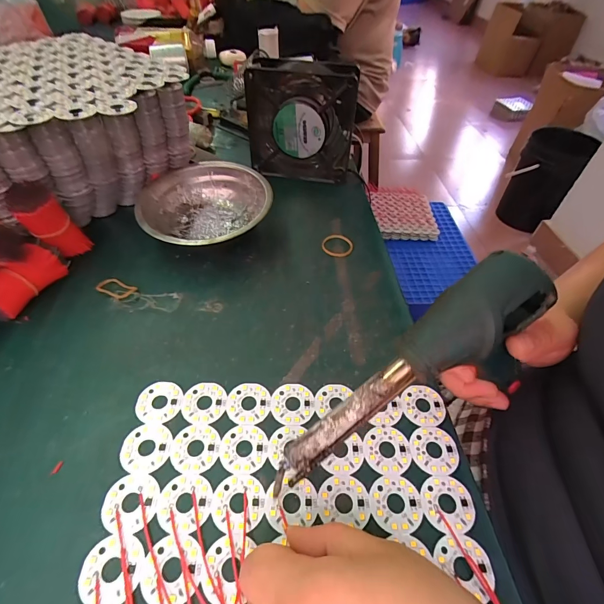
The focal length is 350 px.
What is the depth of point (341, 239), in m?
0.358
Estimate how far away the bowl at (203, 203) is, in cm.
35.3
